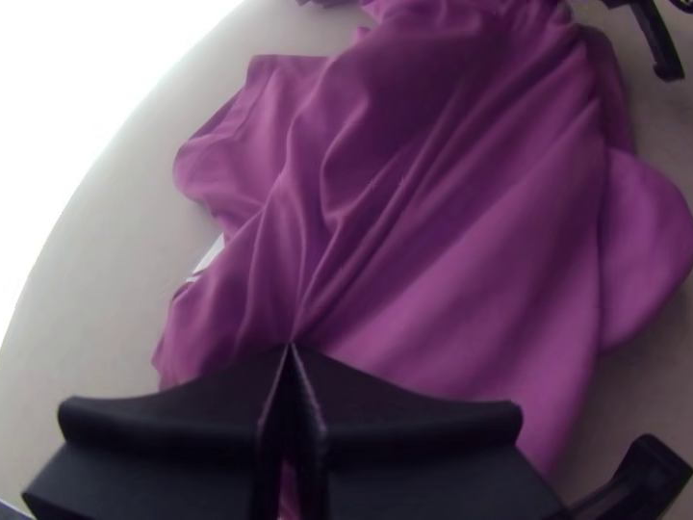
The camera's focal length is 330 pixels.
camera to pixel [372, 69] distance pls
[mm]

approximately 119 mm

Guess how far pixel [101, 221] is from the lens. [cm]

approximately 22.6 cm

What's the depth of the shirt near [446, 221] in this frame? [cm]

approximately 11.3 cm

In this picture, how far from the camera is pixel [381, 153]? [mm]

approximately 123 mm

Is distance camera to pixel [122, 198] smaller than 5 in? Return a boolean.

false

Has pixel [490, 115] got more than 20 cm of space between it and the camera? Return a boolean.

false

